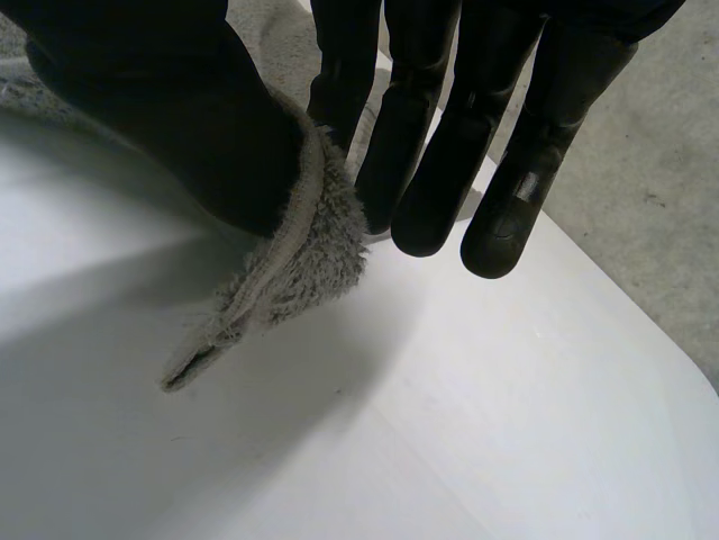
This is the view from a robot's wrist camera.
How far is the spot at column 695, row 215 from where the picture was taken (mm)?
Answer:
557 mm
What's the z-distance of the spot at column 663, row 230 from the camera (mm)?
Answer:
579 mm
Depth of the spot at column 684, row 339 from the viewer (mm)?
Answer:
604 mm
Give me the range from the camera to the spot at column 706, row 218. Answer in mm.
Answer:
554 mm
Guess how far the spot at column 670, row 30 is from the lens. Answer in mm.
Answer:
518 mm
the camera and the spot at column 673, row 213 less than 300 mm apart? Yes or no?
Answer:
no
